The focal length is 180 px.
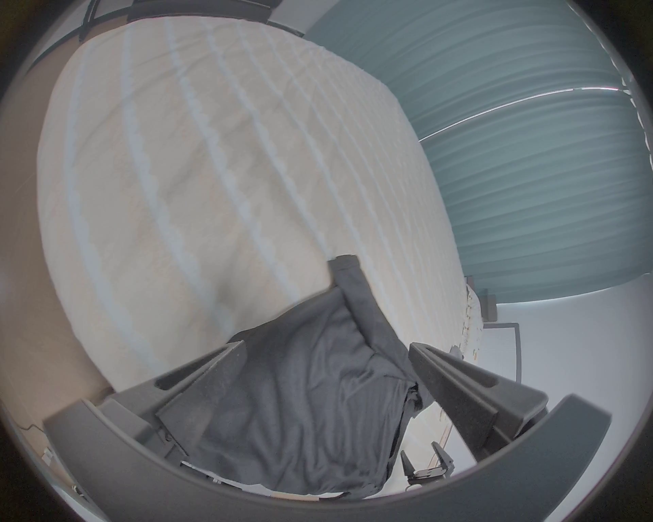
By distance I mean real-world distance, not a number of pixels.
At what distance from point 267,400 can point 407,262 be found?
401mm

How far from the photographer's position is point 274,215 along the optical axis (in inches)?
7.77

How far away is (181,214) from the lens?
5.19 inches

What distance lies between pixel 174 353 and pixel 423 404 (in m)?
0.55

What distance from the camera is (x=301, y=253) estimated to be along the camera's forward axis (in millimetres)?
216

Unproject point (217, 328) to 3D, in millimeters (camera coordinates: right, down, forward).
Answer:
(-100, 63, 143)

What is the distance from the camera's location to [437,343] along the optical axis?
534 millimetres

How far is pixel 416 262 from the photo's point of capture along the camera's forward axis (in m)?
0.46

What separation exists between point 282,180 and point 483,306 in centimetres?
200.0

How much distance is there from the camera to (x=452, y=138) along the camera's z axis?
0.98 m

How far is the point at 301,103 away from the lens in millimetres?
252

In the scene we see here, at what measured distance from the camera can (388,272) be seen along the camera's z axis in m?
0.35

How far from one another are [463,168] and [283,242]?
5.112 feet

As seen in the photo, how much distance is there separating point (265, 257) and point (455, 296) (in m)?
1.03

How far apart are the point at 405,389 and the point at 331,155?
20.52 inches

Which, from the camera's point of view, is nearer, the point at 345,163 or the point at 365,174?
the point at 345,163

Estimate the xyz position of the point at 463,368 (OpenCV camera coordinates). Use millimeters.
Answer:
(57, 44, 54)

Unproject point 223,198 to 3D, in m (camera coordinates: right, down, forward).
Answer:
(-0.104, -0.063, 0.160)

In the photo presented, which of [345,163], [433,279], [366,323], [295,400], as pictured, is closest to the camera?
[295,400]

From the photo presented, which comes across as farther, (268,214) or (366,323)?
(366,323)

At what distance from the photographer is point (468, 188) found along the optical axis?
1093 millimetres

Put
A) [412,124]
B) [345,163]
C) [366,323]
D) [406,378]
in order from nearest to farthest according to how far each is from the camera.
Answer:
[366,323] → [345,163] → [406,378] → [412,124]

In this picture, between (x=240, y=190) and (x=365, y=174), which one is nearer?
(x=240, y=190)
